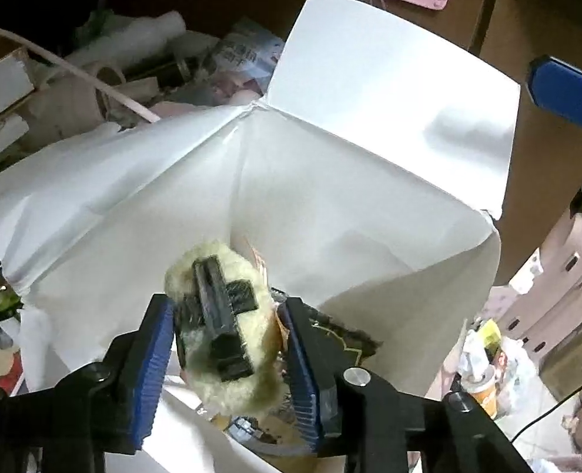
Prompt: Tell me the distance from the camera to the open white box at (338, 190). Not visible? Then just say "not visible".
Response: 205 mm

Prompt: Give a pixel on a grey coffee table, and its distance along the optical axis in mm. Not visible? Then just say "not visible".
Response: not visible

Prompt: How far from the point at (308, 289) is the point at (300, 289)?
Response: 8 mm

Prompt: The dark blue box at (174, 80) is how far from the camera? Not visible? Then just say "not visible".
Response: not visible

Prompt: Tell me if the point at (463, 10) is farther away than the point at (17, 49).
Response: yes

